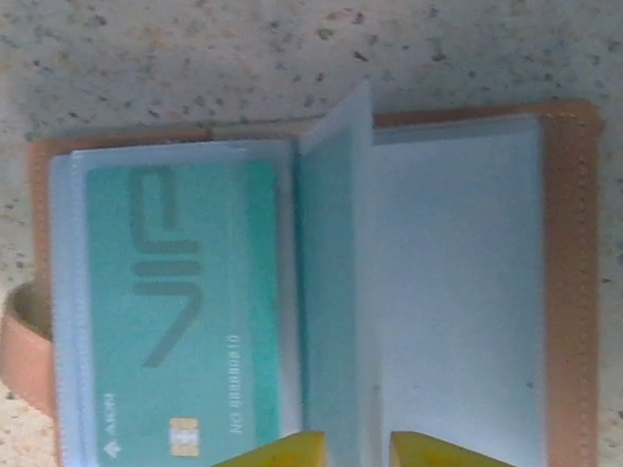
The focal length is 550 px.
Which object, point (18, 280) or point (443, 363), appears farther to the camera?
point (18, 280)

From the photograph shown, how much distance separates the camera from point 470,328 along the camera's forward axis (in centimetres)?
13.8

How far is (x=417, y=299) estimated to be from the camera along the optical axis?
0.459 ft

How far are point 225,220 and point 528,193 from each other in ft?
0.263

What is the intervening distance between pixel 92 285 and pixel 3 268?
46mm

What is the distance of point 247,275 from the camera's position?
148 mm

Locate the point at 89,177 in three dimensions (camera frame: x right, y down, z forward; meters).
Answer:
(-0.062, -0.015, 0.157)

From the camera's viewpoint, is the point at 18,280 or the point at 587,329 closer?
the point at 587,329

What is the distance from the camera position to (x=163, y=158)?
15.3cm

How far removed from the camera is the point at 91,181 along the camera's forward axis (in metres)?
0.157

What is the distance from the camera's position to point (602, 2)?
131 mm

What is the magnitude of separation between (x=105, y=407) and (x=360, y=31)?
126mm

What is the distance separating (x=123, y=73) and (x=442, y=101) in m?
0.095

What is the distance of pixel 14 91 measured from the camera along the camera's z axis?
17.9 cm

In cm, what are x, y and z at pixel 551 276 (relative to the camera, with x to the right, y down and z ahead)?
(6.2, 1.1, 13.6)

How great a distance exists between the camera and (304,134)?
152 mm

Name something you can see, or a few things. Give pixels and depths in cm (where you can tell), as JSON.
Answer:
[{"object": "card holder", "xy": [573, 265], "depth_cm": 13.4}, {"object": "teal-green card", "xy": [180, 321], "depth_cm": 15.2}, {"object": "clear sleeve leaf", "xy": [336, 265]}]
